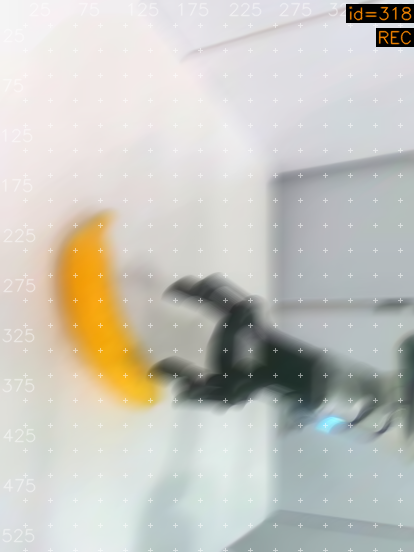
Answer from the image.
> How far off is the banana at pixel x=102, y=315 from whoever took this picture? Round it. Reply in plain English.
About 40 centimetres from the camera.
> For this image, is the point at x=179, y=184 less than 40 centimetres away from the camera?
nope
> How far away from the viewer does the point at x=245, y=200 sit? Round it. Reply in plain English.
I'd estimate 80 centimetres.
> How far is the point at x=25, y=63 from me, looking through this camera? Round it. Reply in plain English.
About 40 centimetres.
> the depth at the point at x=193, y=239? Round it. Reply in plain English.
Maybe 63 centimetres.
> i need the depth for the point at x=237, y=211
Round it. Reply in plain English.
Maybe 77 centimetres.
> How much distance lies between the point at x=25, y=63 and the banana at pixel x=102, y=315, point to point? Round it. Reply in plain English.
approx 20 centimetres
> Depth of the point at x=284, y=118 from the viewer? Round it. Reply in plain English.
Roughly 78 centimetres.
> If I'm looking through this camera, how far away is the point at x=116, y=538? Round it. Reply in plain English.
45 centimetres, roughly.
